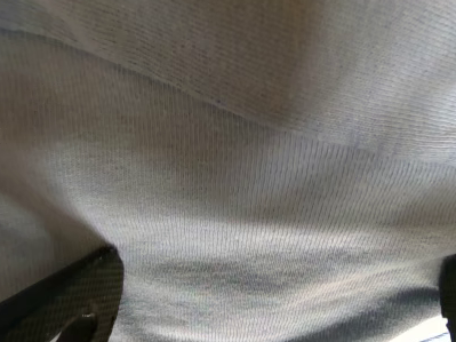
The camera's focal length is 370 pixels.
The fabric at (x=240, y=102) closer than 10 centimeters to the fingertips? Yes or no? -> Yes
